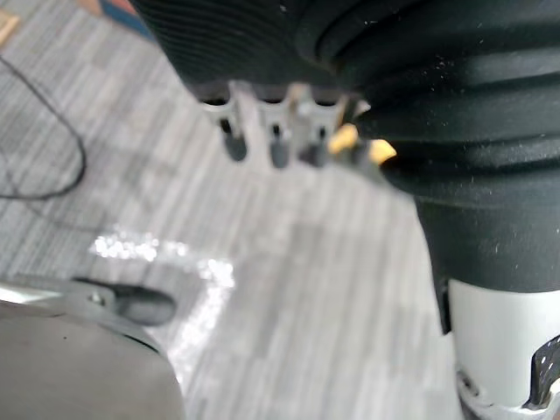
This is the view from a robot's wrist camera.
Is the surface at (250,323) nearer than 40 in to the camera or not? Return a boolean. true
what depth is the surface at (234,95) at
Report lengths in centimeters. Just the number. 11
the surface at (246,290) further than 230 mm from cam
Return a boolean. true
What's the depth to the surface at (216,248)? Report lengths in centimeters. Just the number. 57
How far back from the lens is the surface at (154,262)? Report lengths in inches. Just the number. 21
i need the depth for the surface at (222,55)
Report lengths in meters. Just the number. 0.07
